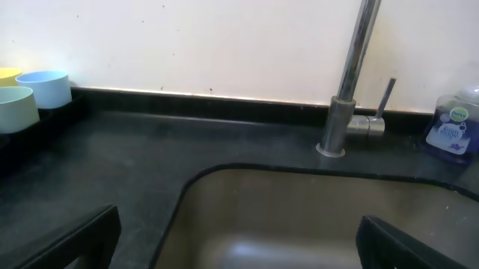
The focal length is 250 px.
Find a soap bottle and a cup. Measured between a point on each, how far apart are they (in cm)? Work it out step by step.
Soap bottle: pixel (450, 140), depth ≈ 40.6 cm
Cup: pixel (49, 83), depth ≈ 42.3 cm
Offset in the image plane ≈ 69.1 cm
Depth offset = 42.3 - 40.6 = 1.7 cm
Distance = sqrt(offset in the image plane^2 + depth offset^2) = sqrt(69.1^2 + 1.7^2) = 69.1 cm
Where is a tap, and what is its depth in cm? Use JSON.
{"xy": [343, 123], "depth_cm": 38.0}
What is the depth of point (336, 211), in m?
0.388
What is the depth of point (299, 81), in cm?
46.9
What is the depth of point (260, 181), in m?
0.380
